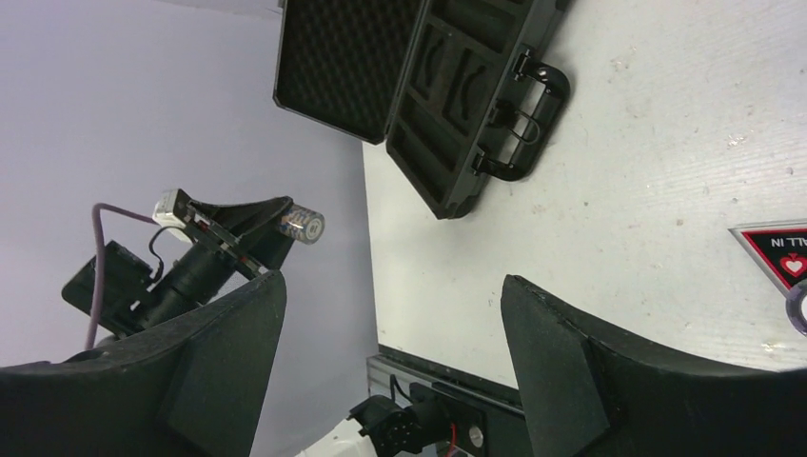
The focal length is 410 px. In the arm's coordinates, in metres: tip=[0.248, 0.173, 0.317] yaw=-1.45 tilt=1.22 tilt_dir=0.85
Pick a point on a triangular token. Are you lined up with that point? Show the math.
Triangular token: at (775, 242)
Going straight down, the gripper lands at: (759, 234)
Offset right in the image ≈ 0.010 m
Offset up in the image ≈ -0.004 m
Image right, in the arm's axes = (cos(yaw), sin(yaw)) = (cos(-1.45), sin(-1.45)) = (0.121, -0.993)
Image up, in the arm's axes = (-sin(yaw), cos(yaw)) = (0.993, 0.121)
Move = offset right × image right + offset up × image up = 0.010 × (0.121, -0.993) + (-0.004) × (0.993, 0.121) = (-0.003, -0.010) m
Target = tip + move = (0.248, 0.173) + (-0.003, -0.010) = (0.245, 0.163) m
Distance to move = √((-0.003)² + (-0.010)²) = 0.010 m
Lined up (within 0.02 m)? 0.010 < 0.02, so yes
